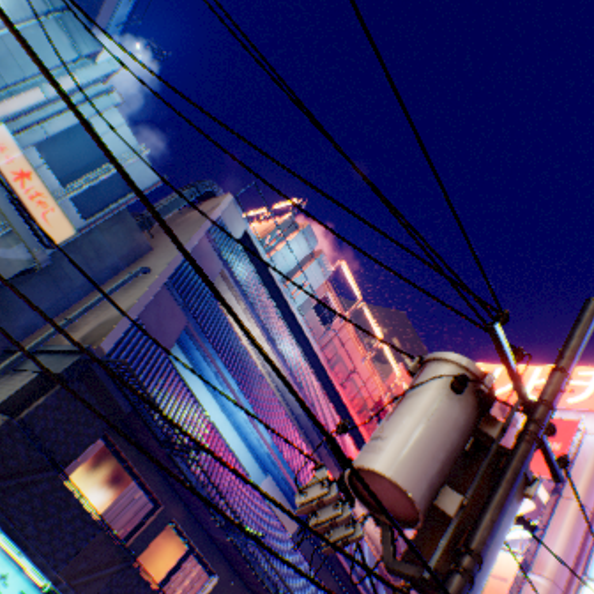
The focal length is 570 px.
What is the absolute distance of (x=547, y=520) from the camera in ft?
91.4

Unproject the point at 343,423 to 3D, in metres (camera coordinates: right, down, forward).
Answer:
(0.52, 1.41, 6.29)

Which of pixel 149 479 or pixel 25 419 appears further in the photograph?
pixel 149 479

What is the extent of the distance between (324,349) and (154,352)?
43.0 ft

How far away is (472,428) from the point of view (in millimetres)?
5505

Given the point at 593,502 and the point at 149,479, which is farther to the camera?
the point at 593,502

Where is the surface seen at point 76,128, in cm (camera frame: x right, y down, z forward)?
(-552, -423, 1427)

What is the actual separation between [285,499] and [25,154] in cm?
1241

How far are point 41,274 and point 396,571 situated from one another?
13.8 m

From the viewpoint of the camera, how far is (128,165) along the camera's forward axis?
14.9 m

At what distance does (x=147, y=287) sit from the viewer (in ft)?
45.1

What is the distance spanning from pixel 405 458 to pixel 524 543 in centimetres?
2561

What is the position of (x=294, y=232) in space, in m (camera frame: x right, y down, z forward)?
(-0.11, -2.77, 24.43)

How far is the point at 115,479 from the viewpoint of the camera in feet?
42.9

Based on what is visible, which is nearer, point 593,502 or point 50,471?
point 50,471

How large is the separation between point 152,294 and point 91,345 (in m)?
2.81

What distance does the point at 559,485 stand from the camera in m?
29.3

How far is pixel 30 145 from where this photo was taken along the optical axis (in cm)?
1325

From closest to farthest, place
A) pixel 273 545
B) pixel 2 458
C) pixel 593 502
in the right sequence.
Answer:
pixel 2 458 → pixel 273 545 → pixel 593 502

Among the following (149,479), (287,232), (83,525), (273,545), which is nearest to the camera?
(83,525)

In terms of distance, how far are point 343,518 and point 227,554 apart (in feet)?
30.8

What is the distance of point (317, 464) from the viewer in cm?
647

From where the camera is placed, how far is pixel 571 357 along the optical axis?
6.36 meters
